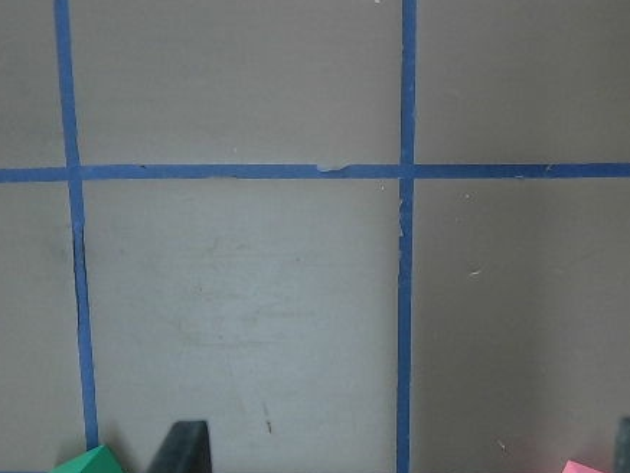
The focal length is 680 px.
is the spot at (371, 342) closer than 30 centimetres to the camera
No
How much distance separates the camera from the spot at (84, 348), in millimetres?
514 millimetres
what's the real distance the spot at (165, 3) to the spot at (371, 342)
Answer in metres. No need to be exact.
0.28 metres
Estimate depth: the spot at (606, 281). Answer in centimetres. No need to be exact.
47 centimetres
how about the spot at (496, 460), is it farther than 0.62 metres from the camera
No
